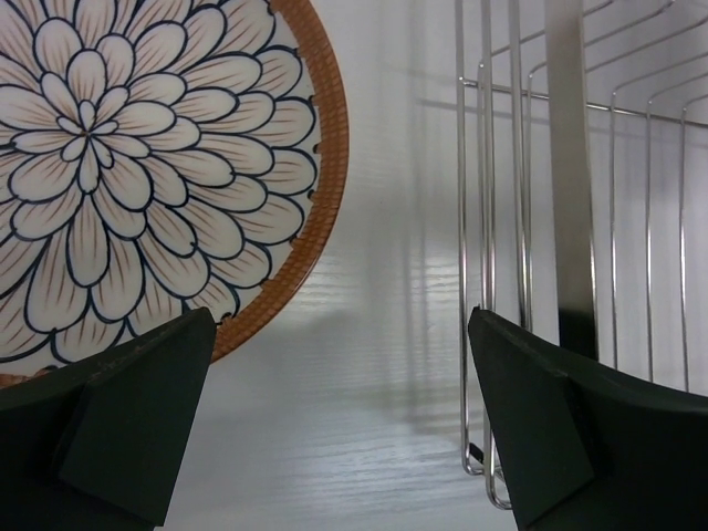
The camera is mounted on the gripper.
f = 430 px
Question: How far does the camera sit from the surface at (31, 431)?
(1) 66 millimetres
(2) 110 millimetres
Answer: (1)

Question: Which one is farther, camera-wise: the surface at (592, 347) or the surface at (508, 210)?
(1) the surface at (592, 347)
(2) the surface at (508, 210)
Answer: (2)

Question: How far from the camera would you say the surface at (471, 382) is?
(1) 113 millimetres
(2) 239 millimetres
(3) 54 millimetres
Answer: (2)

